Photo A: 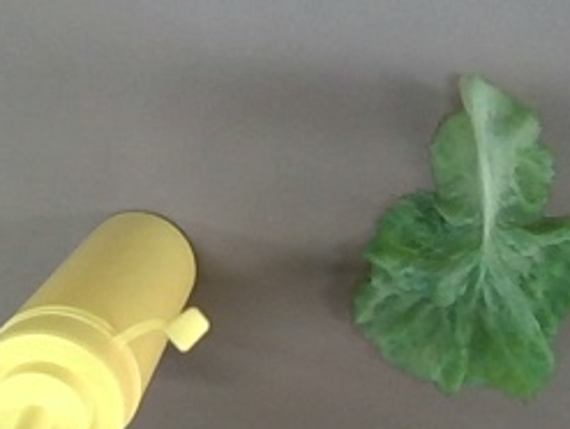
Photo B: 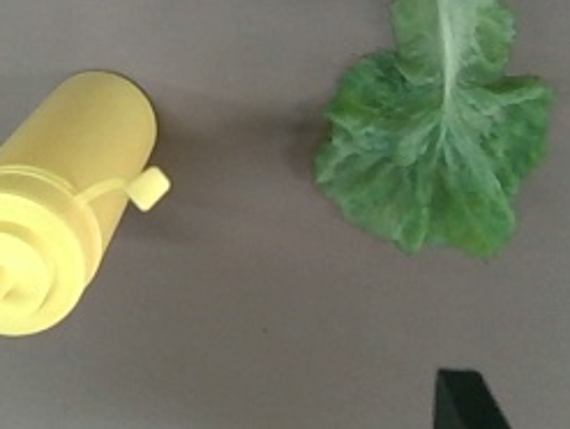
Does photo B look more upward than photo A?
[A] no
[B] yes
[A]

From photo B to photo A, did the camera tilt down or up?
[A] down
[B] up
[B]

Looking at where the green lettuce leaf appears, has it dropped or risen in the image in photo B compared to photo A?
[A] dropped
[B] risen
[B]

